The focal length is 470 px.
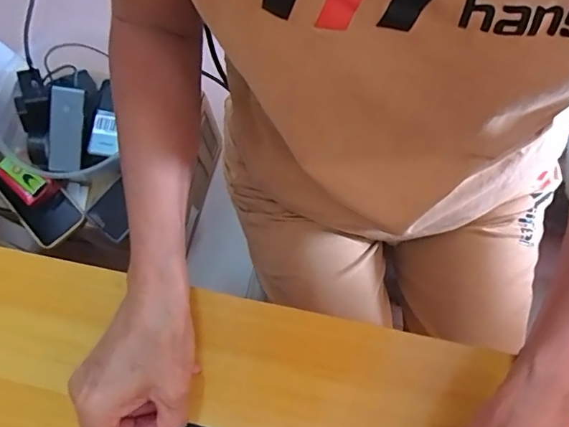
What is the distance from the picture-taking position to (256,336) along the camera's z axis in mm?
345

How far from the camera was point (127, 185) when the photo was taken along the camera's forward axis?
322 mm

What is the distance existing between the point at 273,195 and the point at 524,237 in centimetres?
24.6

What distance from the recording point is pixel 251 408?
1.072 feet

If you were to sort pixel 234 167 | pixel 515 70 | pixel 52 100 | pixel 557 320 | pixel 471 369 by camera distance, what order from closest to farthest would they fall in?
pixel 515 70 < pixel 557 320 < pixel 471 369 < pixel 234 167 < pixel 52 100

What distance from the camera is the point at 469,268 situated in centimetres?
43.2

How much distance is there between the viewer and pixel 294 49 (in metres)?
0.250

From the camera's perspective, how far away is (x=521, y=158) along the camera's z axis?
0.393m

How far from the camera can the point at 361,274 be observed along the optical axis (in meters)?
0.444

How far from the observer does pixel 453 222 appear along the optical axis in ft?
1.374

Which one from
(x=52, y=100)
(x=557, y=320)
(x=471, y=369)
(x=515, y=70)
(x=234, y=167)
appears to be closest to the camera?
(x=515, y=70)

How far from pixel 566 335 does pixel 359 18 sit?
20.3 centimetres

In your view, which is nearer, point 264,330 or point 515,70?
point 515,70

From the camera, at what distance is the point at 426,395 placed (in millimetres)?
321

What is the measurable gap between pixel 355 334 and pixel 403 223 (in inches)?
3.87

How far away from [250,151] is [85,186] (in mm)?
439

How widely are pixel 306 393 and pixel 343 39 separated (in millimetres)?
233

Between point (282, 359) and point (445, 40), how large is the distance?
232 mm

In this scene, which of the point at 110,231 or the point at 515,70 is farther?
the point at 110,231

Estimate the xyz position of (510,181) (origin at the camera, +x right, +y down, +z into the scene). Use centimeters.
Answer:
(19.2, -2.6, 40.2)

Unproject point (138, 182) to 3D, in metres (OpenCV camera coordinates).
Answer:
(-0.097, -0.019, 0.316)

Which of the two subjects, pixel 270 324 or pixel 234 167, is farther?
pixel 234 167

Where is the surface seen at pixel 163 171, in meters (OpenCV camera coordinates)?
(-0.082, -0.028, 0.323)
